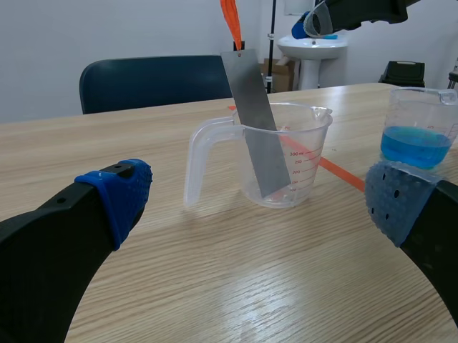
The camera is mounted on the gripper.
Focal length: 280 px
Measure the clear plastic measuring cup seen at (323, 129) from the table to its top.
8.9 centimetres
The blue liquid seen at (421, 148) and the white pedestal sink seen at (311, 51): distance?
199.7 centimetres
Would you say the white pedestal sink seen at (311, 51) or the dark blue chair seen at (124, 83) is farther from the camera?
The white pedestal sink
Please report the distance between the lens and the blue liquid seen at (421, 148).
34.0 centimetres
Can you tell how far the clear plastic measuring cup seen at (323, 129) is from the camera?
23.6 centimetres
